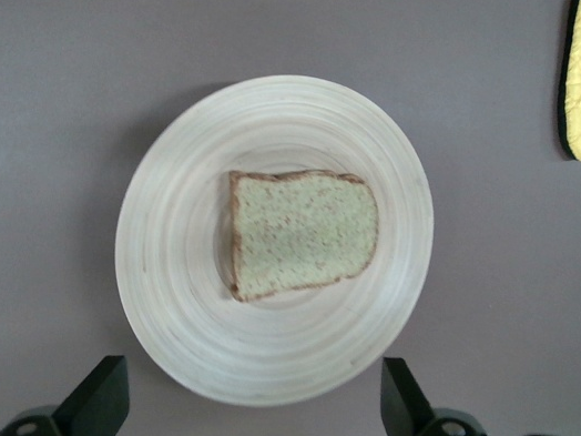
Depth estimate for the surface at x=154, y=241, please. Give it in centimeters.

around 34.8 cm

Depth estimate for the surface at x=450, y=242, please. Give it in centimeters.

around 51.1 cm

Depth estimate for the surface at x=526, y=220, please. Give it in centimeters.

around 55.3 cm

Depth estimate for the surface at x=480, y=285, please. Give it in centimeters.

around 54.1 cm

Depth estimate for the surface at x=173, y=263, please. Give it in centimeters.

around 36.3 cm

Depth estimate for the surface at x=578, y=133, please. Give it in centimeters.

around 53.7 cm

